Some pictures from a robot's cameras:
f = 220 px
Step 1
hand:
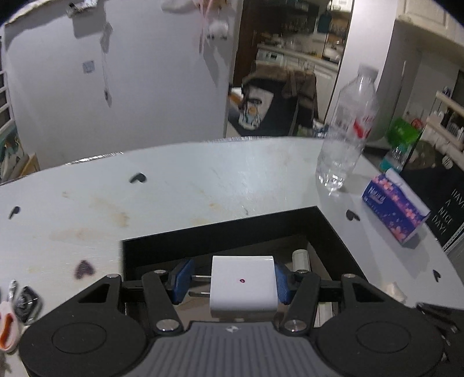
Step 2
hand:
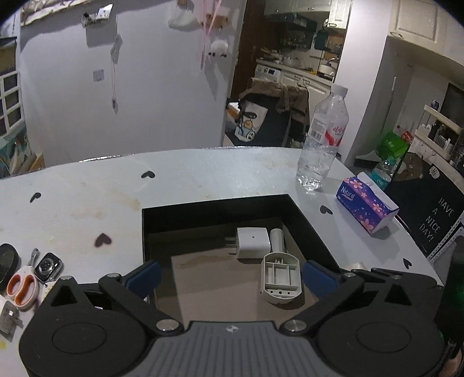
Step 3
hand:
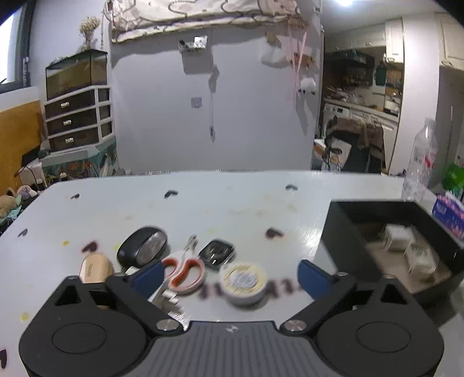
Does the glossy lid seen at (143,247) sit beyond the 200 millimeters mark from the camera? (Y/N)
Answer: Y
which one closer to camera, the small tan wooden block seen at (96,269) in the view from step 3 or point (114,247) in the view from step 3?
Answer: small tan wooden block seen at (96,269) in the view from step 3
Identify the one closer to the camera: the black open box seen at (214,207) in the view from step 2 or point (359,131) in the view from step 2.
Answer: black open box seen at (214,207) in the view from step 2
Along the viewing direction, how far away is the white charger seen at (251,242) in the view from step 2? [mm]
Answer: 269
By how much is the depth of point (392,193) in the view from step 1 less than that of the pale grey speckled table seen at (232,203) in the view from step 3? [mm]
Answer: 111
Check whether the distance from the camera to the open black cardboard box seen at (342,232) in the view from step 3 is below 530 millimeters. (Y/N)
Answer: Y
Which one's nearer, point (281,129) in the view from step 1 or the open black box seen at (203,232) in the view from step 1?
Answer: open black box seen at (203,232) in the view from step 1
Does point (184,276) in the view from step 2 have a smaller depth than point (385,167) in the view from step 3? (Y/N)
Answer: Y
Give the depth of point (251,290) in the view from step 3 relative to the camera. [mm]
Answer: 213
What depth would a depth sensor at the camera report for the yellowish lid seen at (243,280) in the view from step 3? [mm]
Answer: 224
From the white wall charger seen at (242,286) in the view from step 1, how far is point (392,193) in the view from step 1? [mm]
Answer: 310
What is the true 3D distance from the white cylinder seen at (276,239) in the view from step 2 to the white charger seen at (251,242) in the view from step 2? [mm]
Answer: 39
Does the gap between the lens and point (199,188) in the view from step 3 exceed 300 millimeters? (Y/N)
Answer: Y
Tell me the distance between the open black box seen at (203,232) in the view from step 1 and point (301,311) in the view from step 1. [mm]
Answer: 129
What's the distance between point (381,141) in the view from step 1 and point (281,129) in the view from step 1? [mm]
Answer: 931
